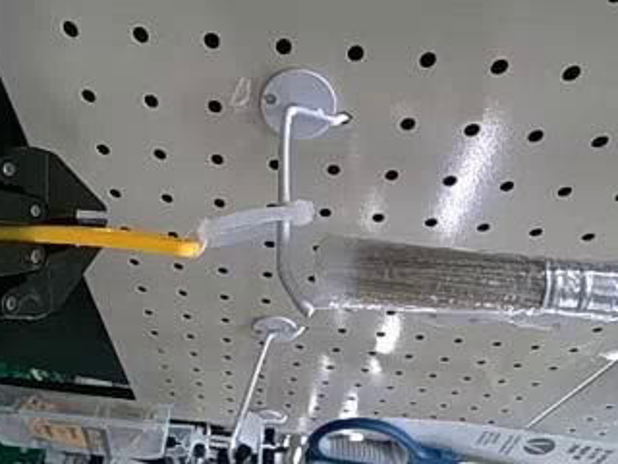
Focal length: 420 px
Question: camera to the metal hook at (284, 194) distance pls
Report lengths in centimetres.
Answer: 14.8 cm

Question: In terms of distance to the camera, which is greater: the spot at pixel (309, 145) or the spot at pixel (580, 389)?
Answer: the spot at pixel (580, 389)

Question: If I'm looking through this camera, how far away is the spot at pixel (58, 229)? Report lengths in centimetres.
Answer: 11.6 cm

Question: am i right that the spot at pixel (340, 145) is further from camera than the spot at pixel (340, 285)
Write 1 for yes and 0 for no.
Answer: 1

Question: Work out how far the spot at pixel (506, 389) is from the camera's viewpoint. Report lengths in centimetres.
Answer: 38.0 cm

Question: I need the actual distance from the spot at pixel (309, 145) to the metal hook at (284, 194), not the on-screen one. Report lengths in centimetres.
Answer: 6.0 cm

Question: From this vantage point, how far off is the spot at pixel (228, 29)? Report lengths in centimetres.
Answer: 16.2 cm

